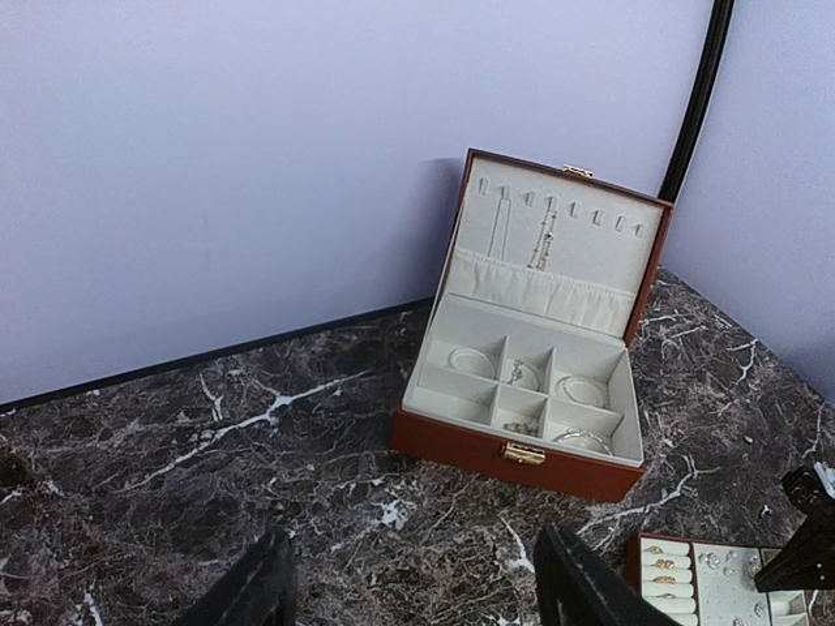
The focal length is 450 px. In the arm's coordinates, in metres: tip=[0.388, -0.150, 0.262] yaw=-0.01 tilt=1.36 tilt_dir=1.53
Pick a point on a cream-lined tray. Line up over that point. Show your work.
Cream-lined tray: at (699, 583)
Going straight down, the gripper lands: below the image
Gap right in the image ≈ 0.277 m
Gap up in the image ≈ 0.047 m
Image right, in the arm's axes = (cos(yaw), sin(yaw)) = (cos(-0.01), sin(-0.01)) = (1.000, -0.010)
Image up, in the arm's axes = (-sin(yaw), cos(yaw)) = (0.010, 1.000)
Move = gap right · image right + gap up · image up = 0.277 · (1.000, -0.010) + 0.047 · (0.010, 1.000) = (0.277, 0.044) m
New position = tip + move = (0.388, -0.150) + (0.277, 0.044) = (0.665, -0.106) m
Length of the move = √(0.277² + 0.044²) = 0.280 m
Already lined up (within 0.02 m)? 0.280 ≥ 0.02, so no
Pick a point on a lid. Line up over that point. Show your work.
Lid: at (555, 244)
Going straight down, the gripper lands: below the image
Gap right in the image ≈ 0.171 m
Gap up in the image ≈ 0.383 m
Image right, in the arm's axes = (cos(yaw), sin(yaw)) = (cos(-0.01), sin(-0.01)) = (1.000, -0.010)
Image up, in the arm's axes = (-sin(yaw), cos(yaw)) = (0.010, 1.000)
Move = gap right · image right + gap up · image up = 0.171 · (1.000, -0.010) + 0.383 · (0.010, 1.000) = (0.175, 0.381) m
New position = tip + move = (0.388, -0.150) + (0.175, 0.381) = (0.563, 0.231) m
Length of the move = √(0.175² + 0.381²) = 0.419 m
Already lined up (within 0.02 m)? 0.419 ≥ 0.02, so no
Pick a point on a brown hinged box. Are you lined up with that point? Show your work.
Brown hinged box: at (519, 394)
Going straight down, the gripper lands: below the image
Gap right in the image ≈ 0.133 m
Gap up in the image ≈ 0.261 m
Image right, in the arm's axes = (cos(yaw), sin(yaw)) = (cos(-0.01), sin(-0.01)) = (1.000, -0.010)
Image up, in the arm's axes = (-sin(yaw), cos(yaw)) = (0.010, 1.000)
Move = gap right · image right + gap up · image up = 0.133 · (1.000, -0.010) + 0.261 · (0.010, 1.000) = (0.136, 0.260) m
New position = tip + move = (0.388, -0.150) + (0.136, 0.260) = (0.524, 0.110) m
Length of the move = √(0.136² + 0.260²) = 0.293 m
Lined up (within 0.02 m)? 0.293 ≥ 0.02, so no
